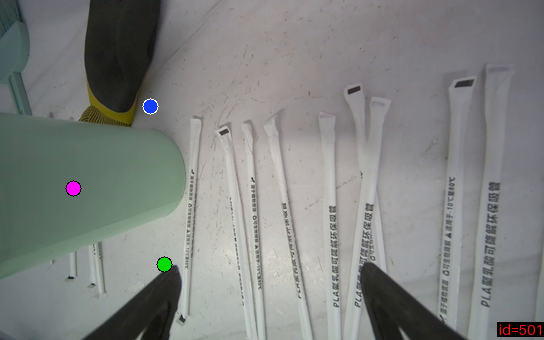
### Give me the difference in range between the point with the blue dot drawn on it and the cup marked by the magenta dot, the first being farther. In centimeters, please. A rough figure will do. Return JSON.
{"estimate_cm": 11}

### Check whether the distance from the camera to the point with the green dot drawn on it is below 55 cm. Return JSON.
{"estimate": true}

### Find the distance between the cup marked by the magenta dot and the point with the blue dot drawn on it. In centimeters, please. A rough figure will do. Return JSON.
{"estimate_cm": 14}

